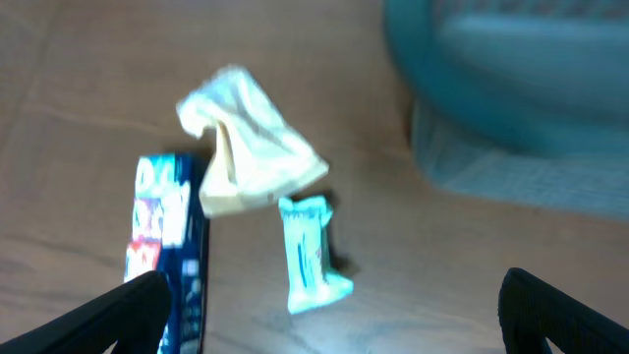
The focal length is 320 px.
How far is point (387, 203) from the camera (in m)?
0.40
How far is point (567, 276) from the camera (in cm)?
34.8
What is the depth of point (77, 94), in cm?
50.8
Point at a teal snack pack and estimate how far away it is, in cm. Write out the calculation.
Location: (319, 286)
Endpoints: (311, 197), (321, 306)
Size in pixels = √((321 − 311)² + (306 − 197)²) = 109 px
True size ≈ 12.1 cm
Distance = focal length × true size ÷ size in pixels = 320 × 12.1 ÷ 109 = 35.5 cm
